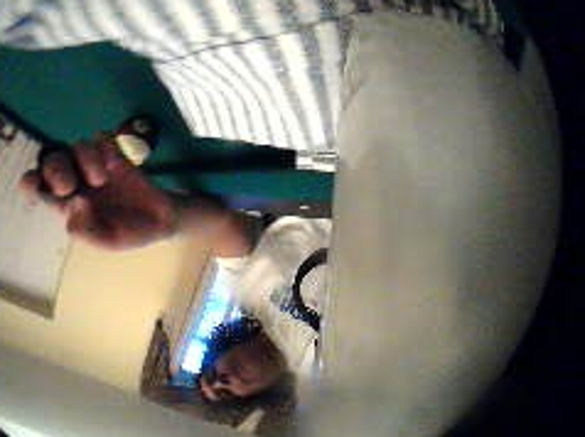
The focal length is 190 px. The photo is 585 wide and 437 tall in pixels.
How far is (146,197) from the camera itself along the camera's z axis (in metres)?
0.15

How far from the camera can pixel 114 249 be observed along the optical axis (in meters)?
0.12

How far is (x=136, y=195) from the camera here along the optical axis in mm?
143

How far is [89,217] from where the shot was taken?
0.292ft

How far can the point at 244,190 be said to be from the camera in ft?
0.77

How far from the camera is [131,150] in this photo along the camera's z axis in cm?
16.2

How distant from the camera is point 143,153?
0.17 m

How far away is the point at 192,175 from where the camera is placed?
23.2 cm
